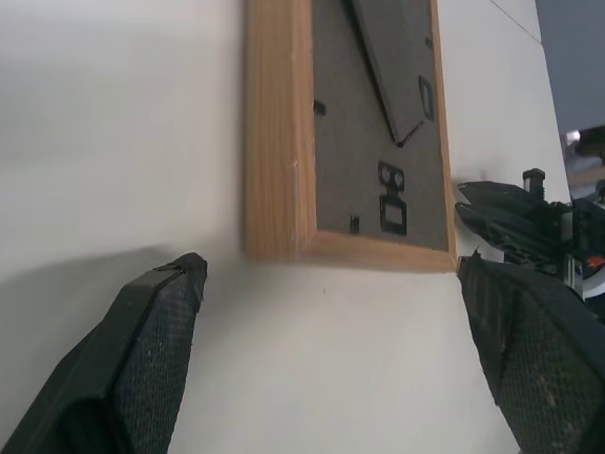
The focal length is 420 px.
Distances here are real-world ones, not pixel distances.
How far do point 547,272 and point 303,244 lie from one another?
21.9 cm

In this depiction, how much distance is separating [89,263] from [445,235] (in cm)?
15.5

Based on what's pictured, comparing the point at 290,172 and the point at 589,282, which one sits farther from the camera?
the point at 589,282

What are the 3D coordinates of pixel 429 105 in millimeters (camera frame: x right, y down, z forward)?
(60, -58, 198)

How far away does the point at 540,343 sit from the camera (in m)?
0.067

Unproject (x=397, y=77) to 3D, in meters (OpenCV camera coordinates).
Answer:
(0.038, -0.061, 0.169)

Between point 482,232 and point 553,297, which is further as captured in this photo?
point 482,232

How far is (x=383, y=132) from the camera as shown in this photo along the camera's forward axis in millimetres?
160

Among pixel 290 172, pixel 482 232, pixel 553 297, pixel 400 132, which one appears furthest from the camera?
pixel 482 232

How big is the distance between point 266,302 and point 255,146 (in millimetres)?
49

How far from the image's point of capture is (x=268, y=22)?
12.7cm

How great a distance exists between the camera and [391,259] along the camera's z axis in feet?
0.498

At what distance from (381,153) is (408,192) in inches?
0.96

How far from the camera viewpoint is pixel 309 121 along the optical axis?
11.9 centimetres

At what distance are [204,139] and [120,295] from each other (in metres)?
0.063

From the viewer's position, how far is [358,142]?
141 mm

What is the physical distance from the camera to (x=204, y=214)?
11.8 cm

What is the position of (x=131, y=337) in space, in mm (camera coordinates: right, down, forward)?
(-26, 17, 62)

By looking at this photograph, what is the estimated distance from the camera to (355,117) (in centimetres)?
14.2

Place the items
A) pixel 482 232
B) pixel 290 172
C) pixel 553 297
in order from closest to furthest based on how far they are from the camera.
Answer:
1. pixel 553 297
2. pixel 290 172
3. pixel 482 232

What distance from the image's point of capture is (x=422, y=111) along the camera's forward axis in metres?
0.190

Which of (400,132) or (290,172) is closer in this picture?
(290,172)
